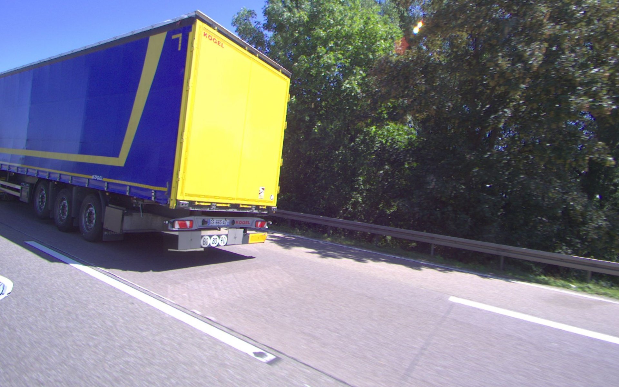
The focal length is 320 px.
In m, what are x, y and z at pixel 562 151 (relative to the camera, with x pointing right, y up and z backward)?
(7.53, 1.45, -9.53)

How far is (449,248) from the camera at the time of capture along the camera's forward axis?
38.4 ft

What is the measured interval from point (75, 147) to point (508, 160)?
12934mm

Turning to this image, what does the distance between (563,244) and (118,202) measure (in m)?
12.9

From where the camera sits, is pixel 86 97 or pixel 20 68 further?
pixel 20 68

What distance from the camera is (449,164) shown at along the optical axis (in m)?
10.9

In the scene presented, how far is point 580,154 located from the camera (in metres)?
9.50

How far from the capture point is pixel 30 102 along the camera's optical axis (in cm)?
852

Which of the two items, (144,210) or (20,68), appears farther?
(20,68)

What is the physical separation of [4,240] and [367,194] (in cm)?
1282

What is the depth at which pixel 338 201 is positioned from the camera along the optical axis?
13.6 metres

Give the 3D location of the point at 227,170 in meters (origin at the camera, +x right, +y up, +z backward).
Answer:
(-1.24, 0.45, -4.69)

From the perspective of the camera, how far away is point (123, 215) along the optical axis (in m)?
5.87

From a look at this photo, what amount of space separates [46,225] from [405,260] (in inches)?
372

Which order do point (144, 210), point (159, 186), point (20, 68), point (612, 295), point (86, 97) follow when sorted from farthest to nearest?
point (20, 68) > point (612, 295) > point (86, 97) > point (144, 210) > point (159, 186)

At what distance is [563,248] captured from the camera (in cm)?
1038

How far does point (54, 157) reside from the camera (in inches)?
297

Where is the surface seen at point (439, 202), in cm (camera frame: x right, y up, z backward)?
(465, 0, -1146)

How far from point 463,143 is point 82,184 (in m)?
11.0

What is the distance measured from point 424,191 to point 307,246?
188 inches

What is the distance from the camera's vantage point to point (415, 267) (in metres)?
8.27

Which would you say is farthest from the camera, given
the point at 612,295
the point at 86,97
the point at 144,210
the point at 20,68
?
the point at 20,68

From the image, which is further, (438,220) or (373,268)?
(438,220)
